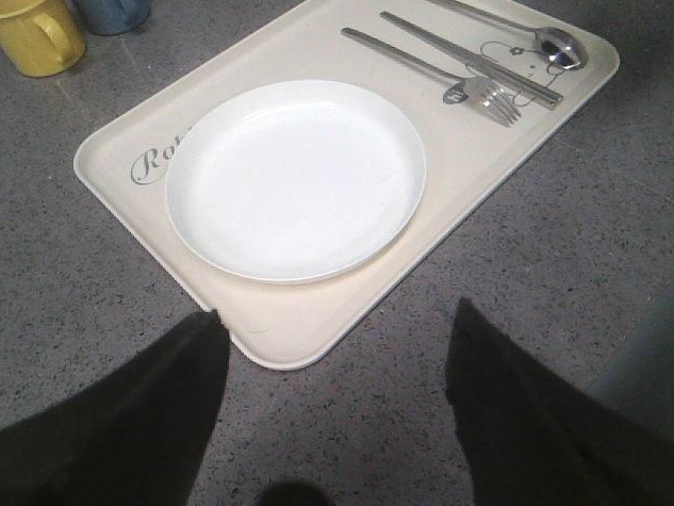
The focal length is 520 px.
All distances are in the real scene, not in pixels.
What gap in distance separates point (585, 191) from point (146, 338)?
0.997 feet

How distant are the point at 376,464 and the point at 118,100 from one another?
0.37 metres

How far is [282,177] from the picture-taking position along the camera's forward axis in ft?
1.26

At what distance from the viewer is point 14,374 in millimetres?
325

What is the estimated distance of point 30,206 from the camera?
39.8 centimetres

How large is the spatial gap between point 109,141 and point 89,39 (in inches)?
6.36

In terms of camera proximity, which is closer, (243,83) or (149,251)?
(149,251)

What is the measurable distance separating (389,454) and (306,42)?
1.189 feet

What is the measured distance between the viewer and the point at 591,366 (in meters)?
0.29

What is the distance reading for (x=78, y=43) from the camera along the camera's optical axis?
482 mm

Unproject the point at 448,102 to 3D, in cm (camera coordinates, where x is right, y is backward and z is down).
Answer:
(9.0, -41.4, -12.0)

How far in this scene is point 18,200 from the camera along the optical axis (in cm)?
40.2

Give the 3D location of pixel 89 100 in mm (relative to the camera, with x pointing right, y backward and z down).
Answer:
(-219, -460, -135)

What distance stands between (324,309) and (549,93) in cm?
24.8

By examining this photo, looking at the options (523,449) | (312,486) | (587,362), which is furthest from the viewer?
(587,362)

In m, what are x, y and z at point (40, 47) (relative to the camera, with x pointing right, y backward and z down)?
(-0.261, -0.456, -0.181)

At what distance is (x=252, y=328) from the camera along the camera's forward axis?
0.32 m

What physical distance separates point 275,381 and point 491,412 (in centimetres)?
22.2

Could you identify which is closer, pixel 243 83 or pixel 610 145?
pixel 610 145

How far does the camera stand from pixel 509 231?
345 millimetres

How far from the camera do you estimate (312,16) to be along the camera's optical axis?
496 millimetres

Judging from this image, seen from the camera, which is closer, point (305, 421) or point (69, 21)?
point (305, 421)

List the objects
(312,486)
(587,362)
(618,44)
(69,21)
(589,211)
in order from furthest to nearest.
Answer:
(69,21) > (618,44) > (589,211) > (587,362) > (312,486)
